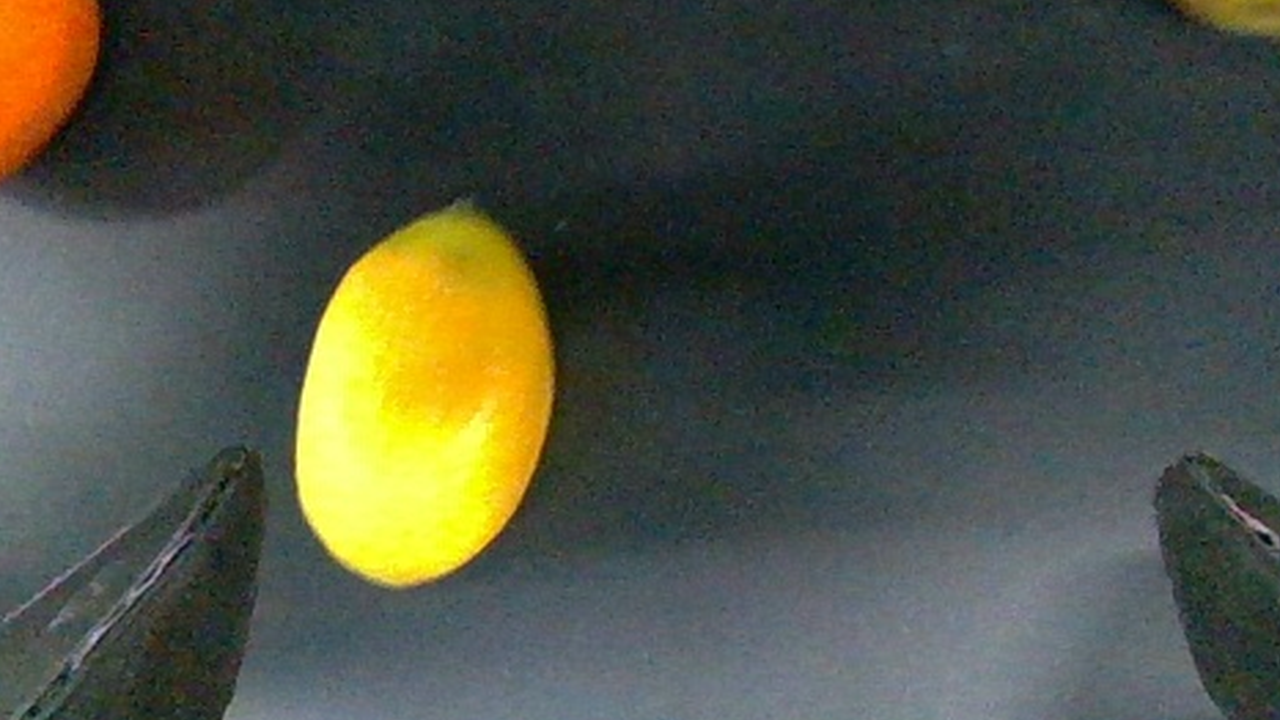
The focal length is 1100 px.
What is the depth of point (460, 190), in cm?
28.7
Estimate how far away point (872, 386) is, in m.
0.26
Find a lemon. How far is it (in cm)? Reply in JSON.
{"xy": [427, 391], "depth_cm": 22.5}
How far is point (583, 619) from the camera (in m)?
0.26
